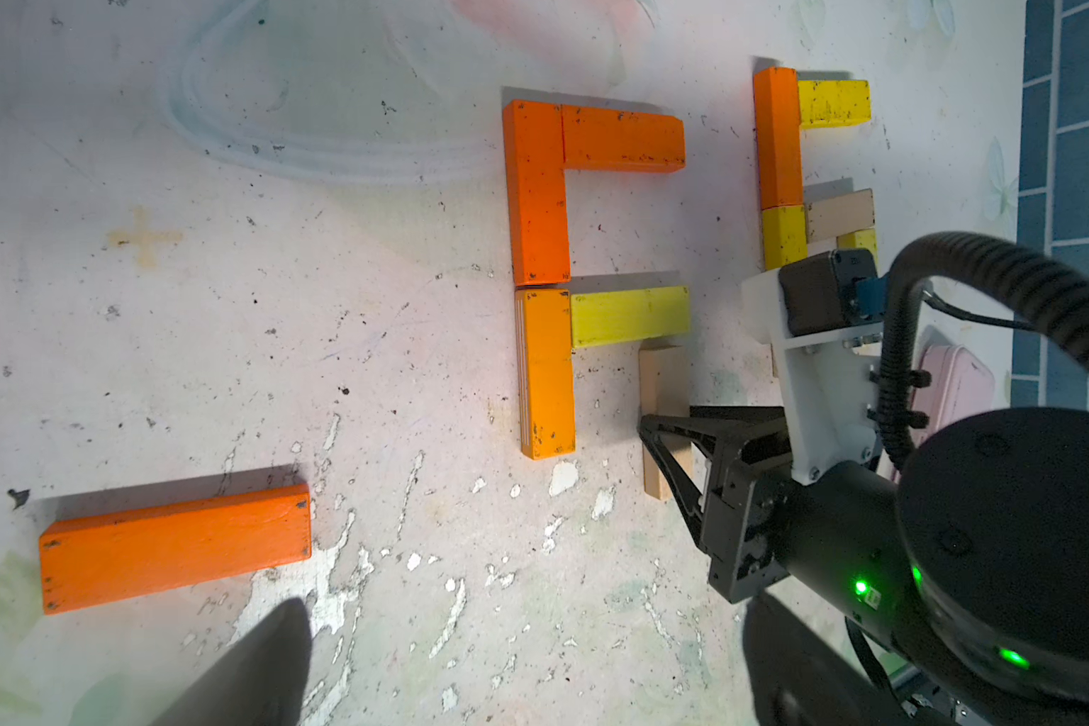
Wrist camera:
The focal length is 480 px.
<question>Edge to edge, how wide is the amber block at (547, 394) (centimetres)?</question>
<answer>approximately 3.2 centimetres</answer>
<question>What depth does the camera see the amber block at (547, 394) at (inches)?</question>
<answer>approximately 10.3 inches</answer>
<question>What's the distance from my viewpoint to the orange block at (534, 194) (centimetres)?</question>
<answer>approximately 25.1 centimetres</answer>
